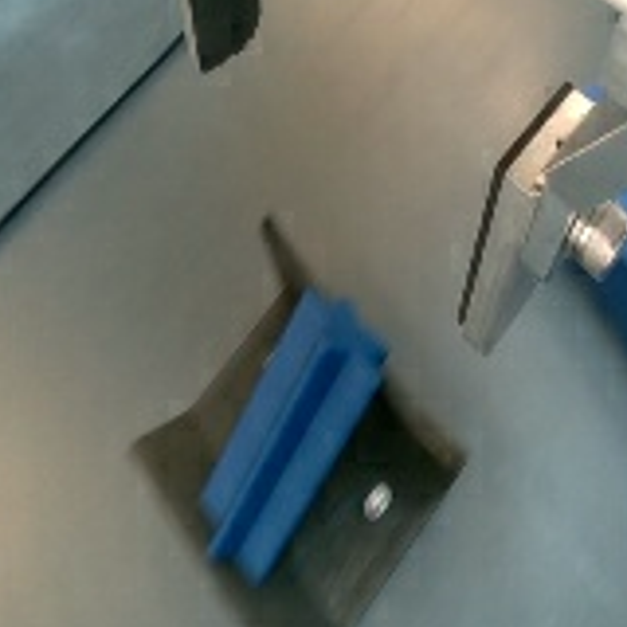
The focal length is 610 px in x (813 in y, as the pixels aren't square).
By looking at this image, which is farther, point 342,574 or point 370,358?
point 342,574

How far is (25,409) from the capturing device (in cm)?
35.1

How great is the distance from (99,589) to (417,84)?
28.3cm

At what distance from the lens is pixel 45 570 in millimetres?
328

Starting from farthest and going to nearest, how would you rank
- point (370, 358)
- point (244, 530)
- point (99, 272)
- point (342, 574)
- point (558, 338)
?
1. point (99, 272)
2. point (558, 338)
3. point (342, 574)
4. point (244, 530)
5. point (370, 358)

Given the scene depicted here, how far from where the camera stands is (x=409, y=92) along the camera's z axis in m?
0.375

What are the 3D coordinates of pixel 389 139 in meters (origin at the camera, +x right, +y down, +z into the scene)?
(0.046, -0.080, 0.368)

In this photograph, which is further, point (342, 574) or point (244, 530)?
point (342, 574)

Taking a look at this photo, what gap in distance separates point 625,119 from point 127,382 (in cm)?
30.5

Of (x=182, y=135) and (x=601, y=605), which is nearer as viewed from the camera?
(x=601, y=605)

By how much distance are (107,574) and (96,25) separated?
244mm

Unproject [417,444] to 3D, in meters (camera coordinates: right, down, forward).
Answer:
(0.053, 0.050, 0.316)

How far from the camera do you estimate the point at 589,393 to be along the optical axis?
0.320 m

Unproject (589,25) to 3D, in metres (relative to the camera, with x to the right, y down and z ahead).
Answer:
(0.172, -0.135, 0.372)

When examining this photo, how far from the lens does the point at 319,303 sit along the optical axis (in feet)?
0.843

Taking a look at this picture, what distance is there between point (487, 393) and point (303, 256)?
11.7cm

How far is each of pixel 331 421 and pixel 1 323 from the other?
224 mm

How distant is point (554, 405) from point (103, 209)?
0.275 m

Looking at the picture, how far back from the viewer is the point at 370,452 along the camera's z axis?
0.318 meters

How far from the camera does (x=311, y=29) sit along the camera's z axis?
0.393 meters

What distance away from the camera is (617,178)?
94mm

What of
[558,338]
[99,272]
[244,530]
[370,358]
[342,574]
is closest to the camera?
[370,358]

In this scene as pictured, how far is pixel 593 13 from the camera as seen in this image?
0.374 meters
